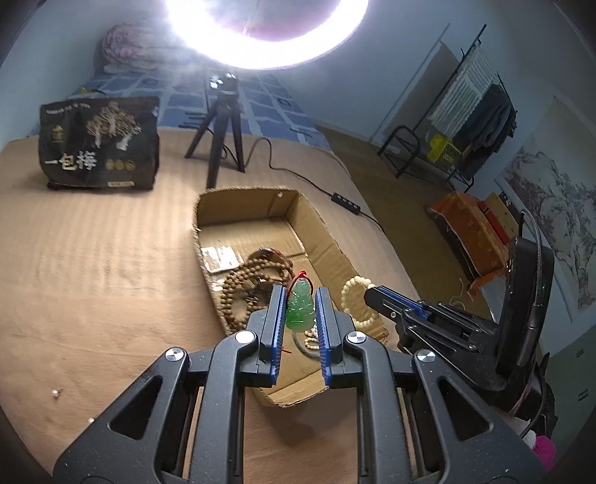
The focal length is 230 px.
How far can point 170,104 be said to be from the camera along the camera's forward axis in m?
0.530

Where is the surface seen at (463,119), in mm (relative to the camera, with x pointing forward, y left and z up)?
(1496, -1499, 1055)

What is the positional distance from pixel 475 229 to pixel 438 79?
1.523 meters

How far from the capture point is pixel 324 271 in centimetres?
33.1

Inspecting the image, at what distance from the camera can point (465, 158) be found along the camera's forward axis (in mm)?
1876

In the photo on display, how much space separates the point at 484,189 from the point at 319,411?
10.334 feet

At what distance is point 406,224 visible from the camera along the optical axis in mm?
1303

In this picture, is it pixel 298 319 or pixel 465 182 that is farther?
pixel 465 182

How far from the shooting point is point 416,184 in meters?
1.889

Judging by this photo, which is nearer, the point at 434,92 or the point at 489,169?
the point at 434,92

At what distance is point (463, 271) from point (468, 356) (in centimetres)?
161.3

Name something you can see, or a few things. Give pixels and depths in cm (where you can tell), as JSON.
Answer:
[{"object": "open brown cardboard box", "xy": [328, 238], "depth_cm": 32.4}, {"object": "ring", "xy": [311, 341]}, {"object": "green carved jade pendant", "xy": [299, 311], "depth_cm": 11.7}, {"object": "bracelet", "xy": [356, 303]}, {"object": "black tripod", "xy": [220, 130], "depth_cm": 30.8}]

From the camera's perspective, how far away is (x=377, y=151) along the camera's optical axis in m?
1.981

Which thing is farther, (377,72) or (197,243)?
(377,72)

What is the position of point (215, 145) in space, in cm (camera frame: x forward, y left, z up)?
(31.7, 12.7, 13.8)

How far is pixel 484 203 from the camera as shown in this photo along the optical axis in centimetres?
140.3

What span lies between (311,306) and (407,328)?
0.070 metres

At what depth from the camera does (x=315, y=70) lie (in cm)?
136.1
